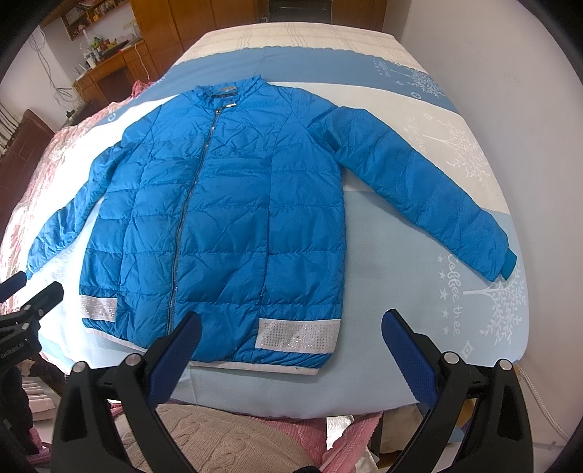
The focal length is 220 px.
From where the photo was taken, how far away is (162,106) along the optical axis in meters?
0.394

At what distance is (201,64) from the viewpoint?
1.642ft

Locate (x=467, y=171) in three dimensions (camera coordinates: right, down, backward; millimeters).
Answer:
(368, -154, -334)

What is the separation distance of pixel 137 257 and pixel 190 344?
9.76 inches

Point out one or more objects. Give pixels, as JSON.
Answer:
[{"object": "white wall", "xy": [510, 109]}]

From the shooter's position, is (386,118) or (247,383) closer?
(247,383)

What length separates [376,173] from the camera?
0.955ft

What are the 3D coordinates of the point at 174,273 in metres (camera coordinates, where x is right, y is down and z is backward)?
(-0.145, 0.035, -0.260)

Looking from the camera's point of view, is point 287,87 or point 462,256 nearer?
point 462,256

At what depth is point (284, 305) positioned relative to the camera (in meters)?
0.245

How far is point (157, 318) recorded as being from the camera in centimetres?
24.0

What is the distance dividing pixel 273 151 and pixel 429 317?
333 mm

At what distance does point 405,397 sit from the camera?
21.1 centimetres

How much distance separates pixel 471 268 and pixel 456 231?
0.066 meters

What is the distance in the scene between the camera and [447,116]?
39.9cm

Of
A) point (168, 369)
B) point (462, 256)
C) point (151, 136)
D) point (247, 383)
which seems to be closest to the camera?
point (168, 369)

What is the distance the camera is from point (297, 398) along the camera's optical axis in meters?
0.220
